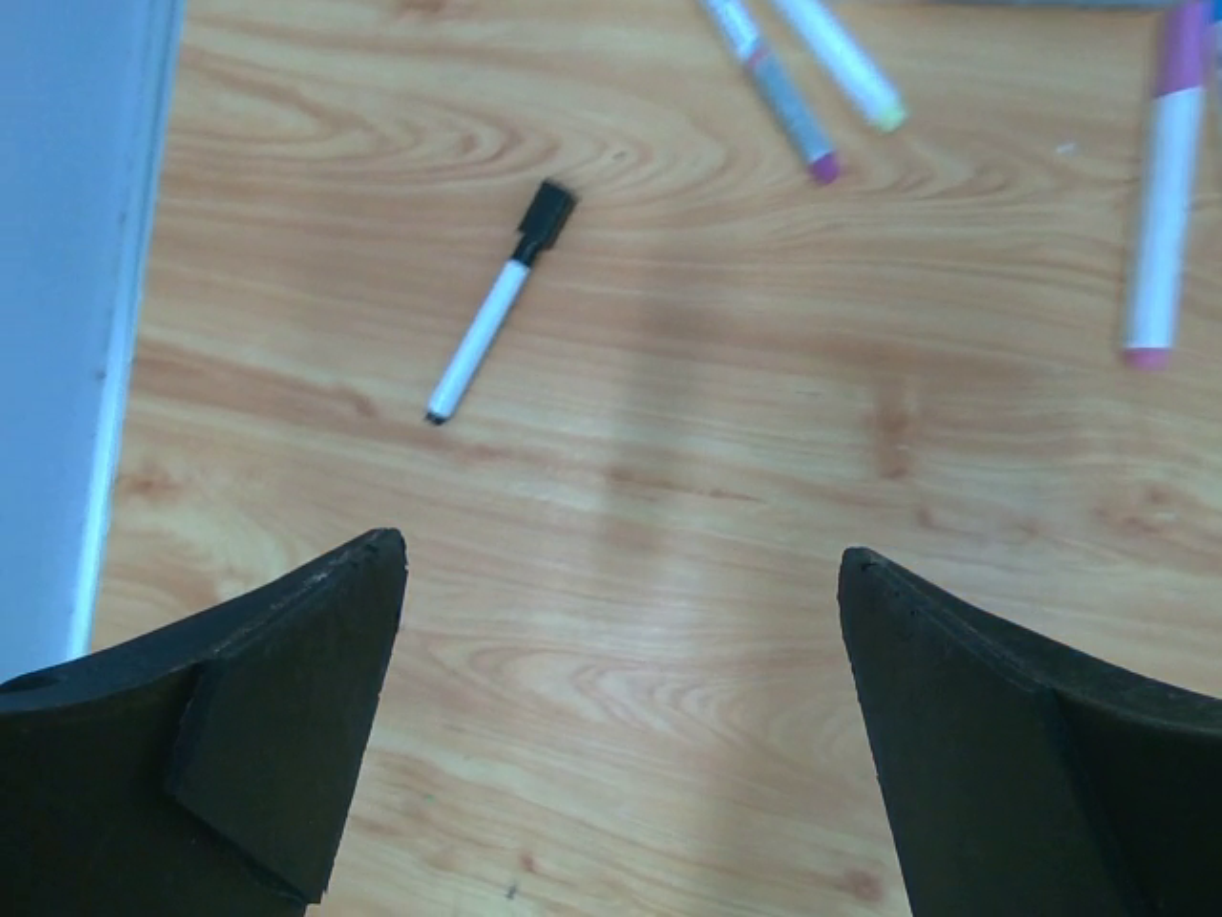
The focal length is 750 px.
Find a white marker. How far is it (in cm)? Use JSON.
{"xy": [554, 201], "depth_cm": 28.4}
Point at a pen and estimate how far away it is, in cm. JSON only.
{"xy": [808, 138], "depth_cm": 26.7}
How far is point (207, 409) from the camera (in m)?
0.32
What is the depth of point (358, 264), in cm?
30.7
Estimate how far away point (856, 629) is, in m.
0.14
